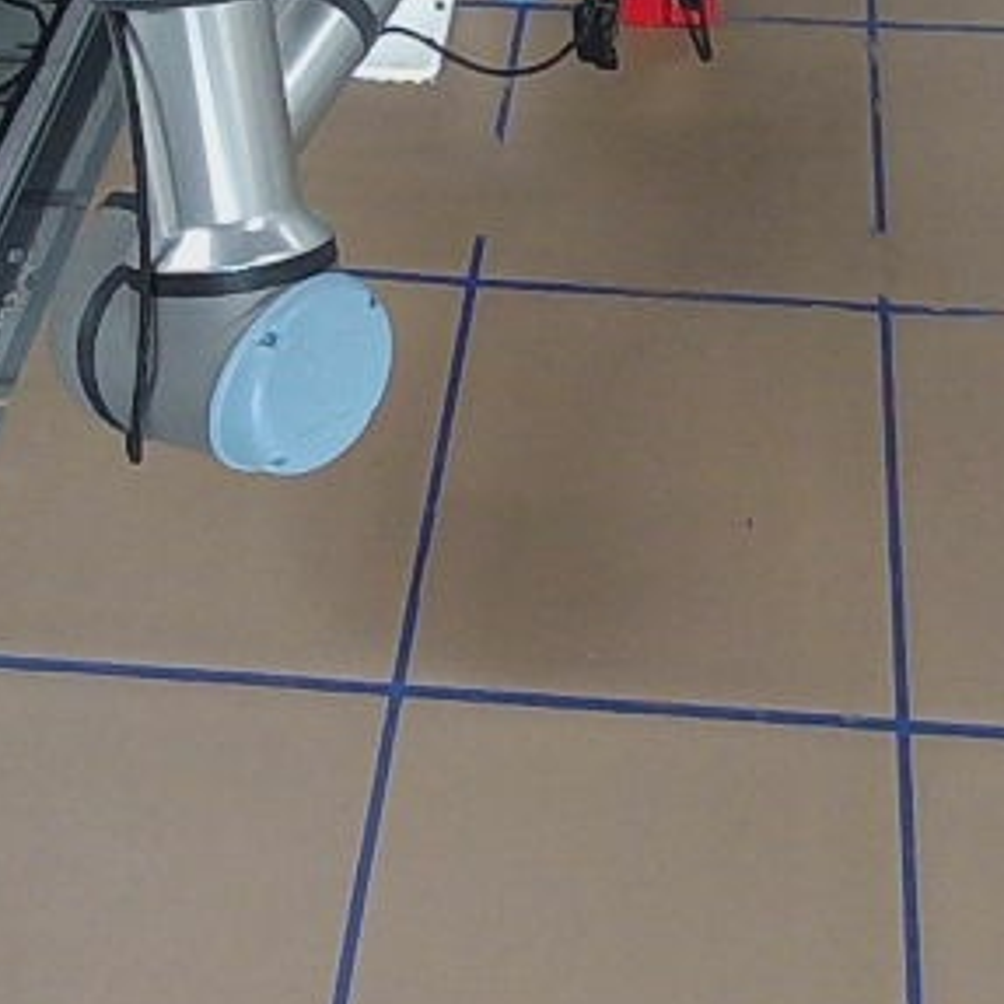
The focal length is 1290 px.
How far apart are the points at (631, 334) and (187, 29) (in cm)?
62.9
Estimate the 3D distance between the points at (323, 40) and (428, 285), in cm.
38.5
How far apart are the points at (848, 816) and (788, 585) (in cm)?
18.8
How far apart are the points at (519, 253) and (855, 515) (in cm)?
41.7
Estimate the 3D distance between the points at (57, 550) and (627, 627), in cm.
48.7
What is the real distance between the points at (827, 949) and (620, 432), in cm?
44.9
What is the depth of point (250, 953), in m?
0.914
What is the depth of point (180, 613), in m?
1.061
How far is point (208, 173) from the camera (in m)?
0.681
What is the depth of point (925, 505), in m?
1.116
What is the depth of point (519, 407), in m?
1.173
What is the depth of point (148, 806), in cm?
97.4
